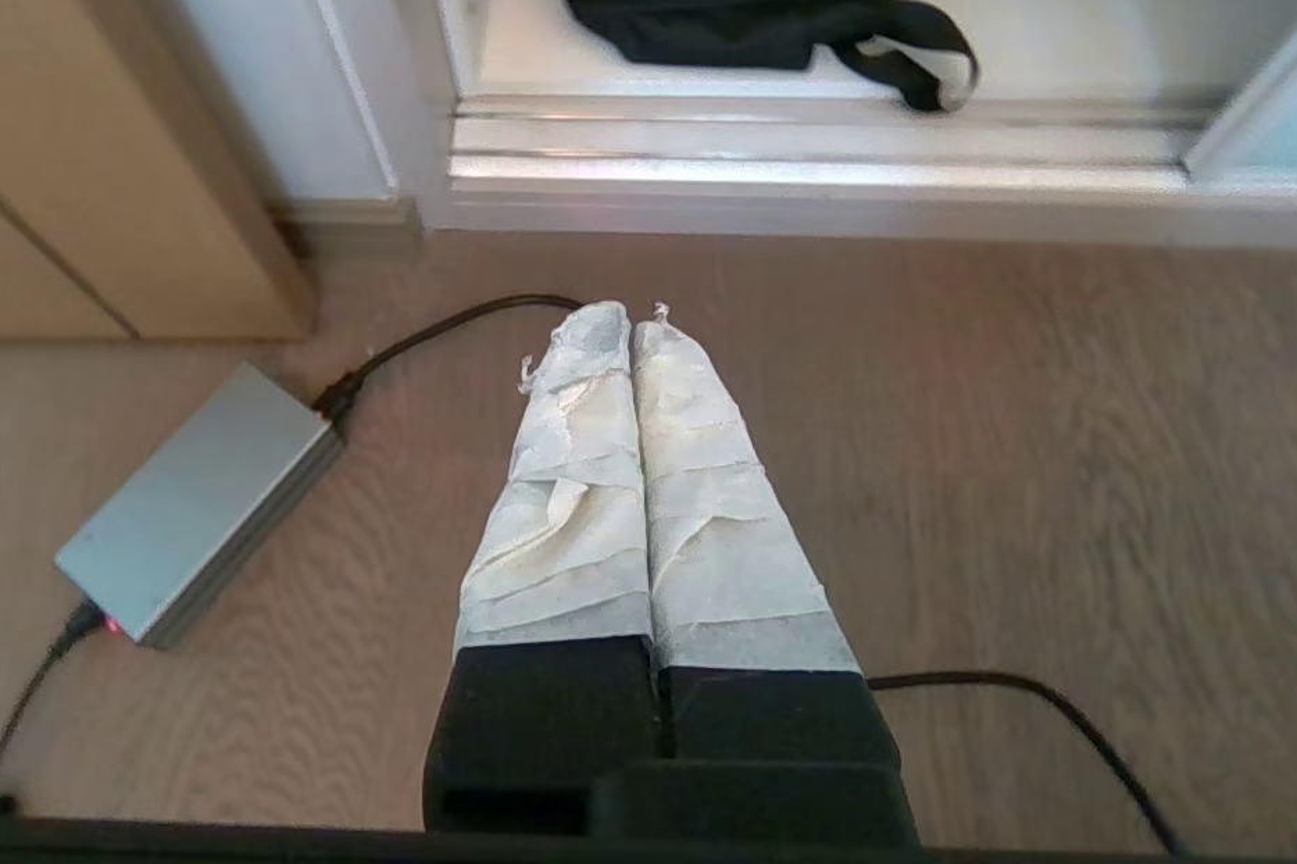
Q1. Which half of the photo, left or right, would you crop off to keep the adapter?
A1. right

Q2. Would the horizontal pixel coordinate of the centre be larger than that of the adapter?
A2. yes

